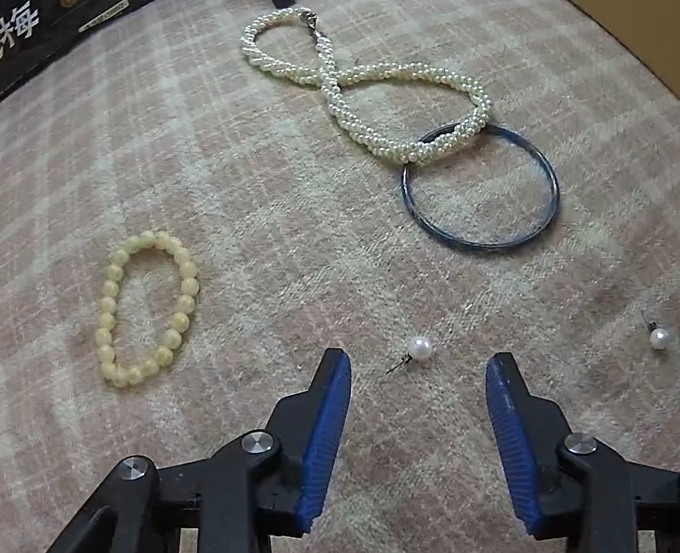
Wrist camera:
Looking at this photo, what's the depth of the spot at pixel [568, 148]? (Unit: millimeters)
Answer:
It's roughly 175 mm from the lens.
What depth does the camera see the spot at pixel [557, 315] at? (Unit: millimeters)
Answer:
It's 146 mm away.
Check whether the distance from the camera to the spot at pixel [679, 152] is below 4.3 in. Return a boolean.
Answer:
false
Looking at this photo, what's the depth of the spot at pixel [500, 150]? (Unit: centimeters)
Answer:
It's 17.9 cm away.
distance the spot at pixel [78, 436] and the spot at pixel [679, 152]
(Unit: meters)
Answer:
It's about 0.324 m.
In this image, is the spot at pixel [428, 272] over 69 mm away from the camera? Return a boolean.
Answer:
true
